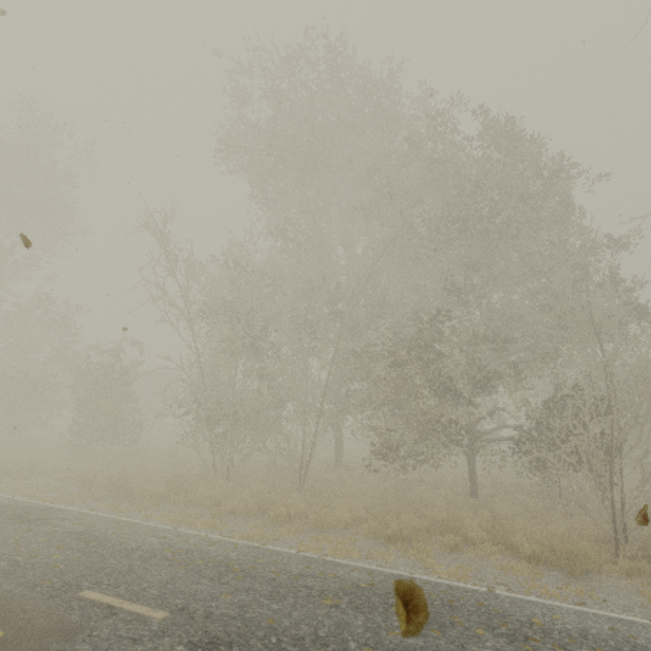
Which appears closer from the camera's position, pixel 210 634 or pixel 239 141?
pixel 210 634

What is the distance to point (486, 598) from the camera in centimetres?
700

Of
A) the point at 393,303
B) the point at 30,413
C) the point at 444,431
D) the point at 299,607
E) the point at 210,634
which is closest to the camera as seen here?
the point at 210,634

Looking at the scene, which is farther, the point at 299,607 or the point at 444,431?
the point at 444,431

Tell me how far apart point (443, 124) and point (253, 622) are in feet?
49.0

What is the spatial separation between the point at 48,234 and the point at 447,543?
28.0 meters

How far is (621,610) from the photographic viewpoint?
285 inches

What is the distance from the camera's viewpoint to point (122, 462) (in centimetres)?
1889

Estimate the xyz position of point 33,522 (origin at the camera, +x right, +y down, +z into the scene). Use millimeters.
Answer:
(-6276, 4264, 9845)

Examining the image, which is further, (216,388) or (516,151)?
(216,388)

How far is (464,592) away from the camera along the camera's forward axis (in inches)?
284

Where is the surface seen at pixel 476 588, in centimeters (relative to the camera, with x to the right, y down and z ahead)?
(257, 447, 748)

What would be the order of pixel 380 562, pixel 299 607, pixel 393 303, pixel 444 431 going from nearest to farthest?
pixel 299 607
pixel 380 562
pixel 444 431
pixel 393 303

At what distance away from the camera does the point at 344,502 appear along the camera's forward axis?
1266cm

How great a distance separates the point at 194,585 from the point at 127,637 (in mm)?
1648

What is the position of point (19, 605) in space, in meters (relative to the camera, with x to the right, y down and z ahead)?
(-3.97, 3.65, 5.87)

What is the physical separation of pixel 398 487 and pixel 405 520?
5.45 meters

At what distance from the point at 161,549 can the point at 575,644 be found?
6.91 metres

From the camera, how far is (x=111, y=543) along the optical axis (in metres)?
8.62

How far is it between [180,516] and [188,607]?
6.29 m

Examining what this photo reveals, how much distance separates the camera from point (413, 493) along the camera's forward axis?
616 inches

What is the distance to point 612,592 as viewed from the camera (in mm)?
7984
